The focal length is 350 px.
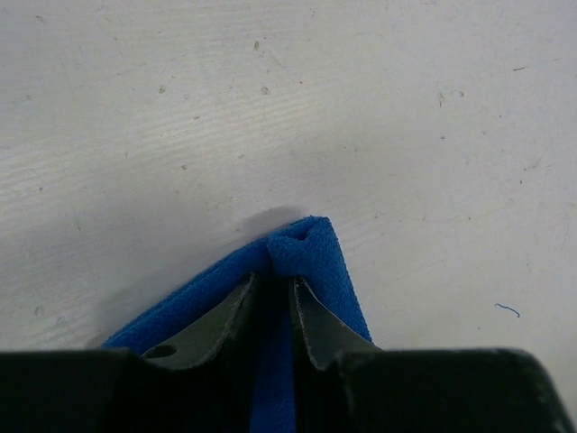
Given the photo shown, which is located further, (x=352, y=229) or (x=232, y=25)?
(x=352, y=229)

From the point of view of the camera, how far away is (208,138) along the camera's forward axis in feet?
0.471

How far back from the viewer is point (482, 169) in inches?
7.83

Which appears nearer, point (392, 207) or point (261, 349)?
point (261, 349)

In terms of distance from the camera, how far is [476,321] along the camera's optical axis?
0.205 m

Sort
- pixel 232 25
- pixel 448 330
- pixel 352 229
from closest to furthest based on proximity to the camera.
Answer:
pixel 232 25 < pixel 352 229 < pixel 448 330

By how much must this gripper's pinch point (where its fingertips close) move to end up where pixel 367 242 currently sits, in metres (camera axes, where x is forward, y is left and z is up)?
(0.026, -0.044, 0.013)

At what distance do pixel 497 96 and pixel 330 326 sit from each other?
182mm

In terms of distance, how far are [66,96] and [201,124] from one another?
4.8 centimetres

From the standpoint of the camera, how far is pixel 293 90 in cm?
15.5

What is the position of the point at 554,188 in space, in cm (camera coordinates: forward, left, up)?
(22.3, -16.7, 2.0)

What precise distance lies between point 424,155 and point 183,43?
0.413 feet

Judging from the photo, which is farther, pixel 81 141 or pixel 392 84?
pixel 392 84

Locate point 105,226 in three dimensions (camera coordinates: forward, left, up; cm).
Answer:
(13.2, 7.1, -0.3)

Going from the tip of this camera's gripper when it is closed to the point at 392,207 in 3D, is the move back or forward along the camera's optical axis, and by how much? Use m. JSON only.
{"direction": "forward", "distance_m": 0.030}

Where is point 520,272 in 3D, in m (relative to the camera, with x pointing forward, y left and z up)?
(0.216, -0.141, -0.033)

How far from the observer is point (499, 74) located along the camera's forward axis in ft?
0.652

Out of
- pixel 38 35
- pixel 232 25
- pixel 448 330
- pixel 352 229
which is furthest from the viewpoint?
pixel 448 330

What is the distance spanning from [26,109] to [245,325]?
10.7 centimetres

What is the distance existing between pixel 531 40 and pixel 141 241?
0.791ft

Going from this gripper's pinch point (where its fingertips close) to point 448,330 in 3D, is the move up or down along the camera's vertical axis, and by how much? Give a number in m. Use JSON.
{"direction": "down", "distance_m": 0.039}

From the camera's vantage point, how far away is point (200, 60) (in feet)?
0.461

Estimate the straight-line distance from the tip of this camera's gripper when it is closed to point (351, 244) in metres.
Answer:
0.044

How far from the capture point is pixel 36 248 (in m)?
0.124

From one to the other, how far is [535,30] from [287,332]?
0.738ft

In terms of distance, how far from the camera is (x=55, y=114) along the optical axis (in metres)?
0.124

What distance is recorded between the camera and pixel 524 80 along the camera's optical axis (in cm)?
20.6
